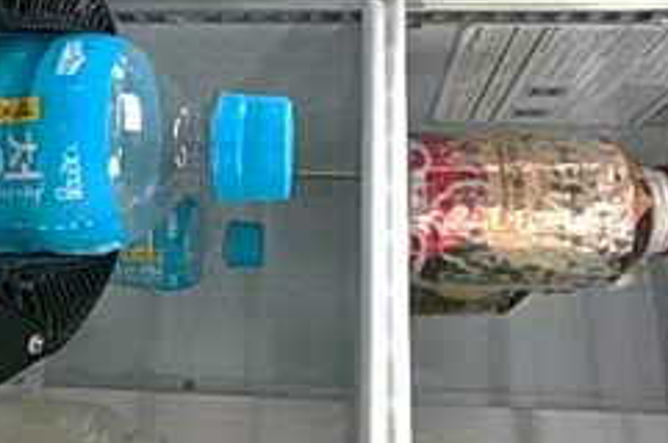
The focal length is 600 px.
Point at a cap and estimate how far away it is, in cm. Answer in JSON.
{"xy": [253, 128], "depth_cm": 17.4}
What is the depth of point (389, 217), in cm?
20.0
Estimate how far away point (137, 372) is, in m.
0.538
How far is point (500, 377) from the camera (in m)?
0.517
